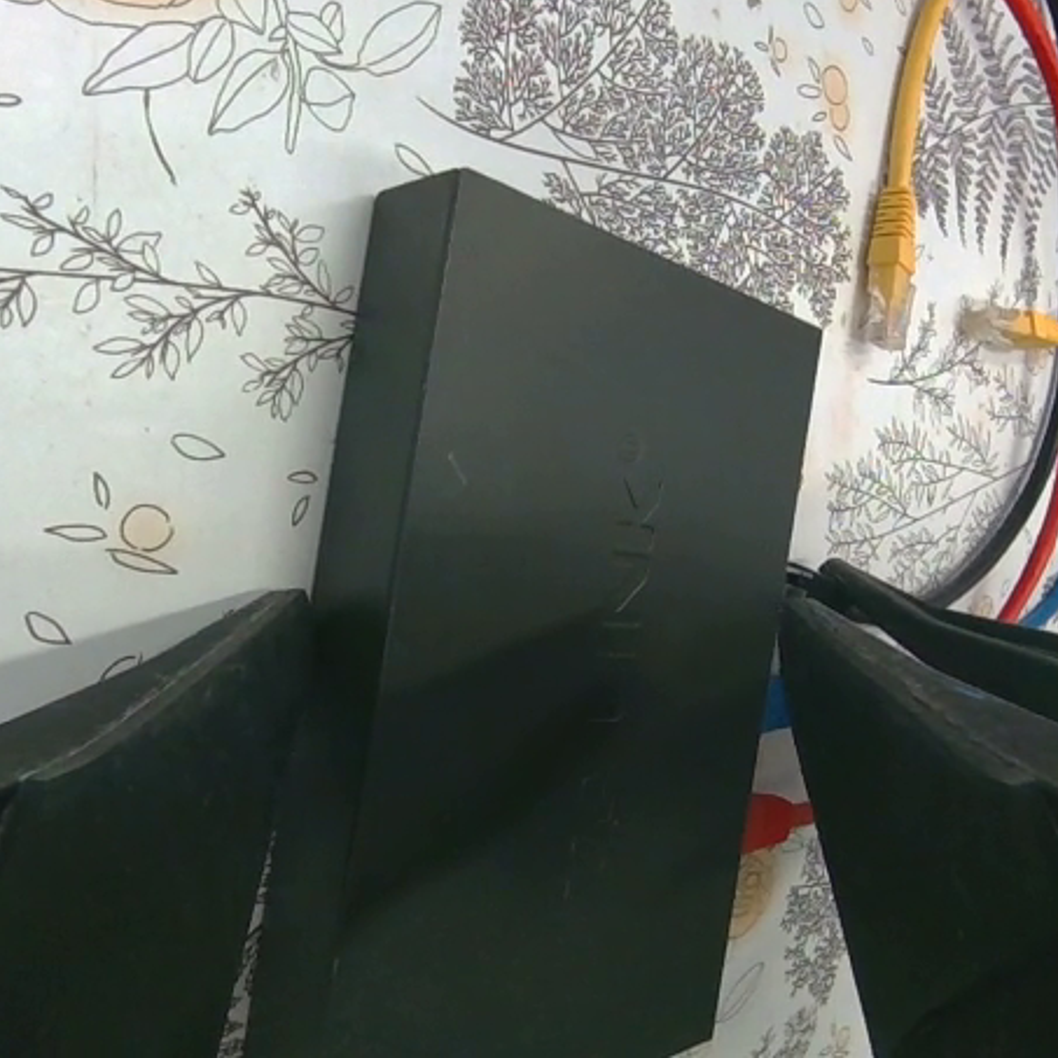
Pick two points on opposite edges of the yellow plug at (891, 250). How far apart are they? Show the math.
True size ≈ 4.4 cm
Edge pixels: (888, 349), (894, 188)
Size in pixels = √((894 − 888)² + (349 − 188)²) = 161 px
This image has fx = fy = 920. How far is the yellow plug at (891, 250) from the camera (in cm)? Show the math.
Distance = focal length × true size / size in pixels = 920 × 4.4 / 161 = 25.1 cm
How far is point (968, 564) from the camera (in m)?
0.312
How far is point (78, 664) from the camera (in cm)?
13.2
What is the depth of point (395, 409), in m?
0.141
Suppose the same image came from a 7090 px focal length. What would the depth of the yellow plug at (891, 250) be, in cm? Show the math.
Distance = focal length × true size / size in pixels = 7090 × 4.4 / 161 = 193.8 cm
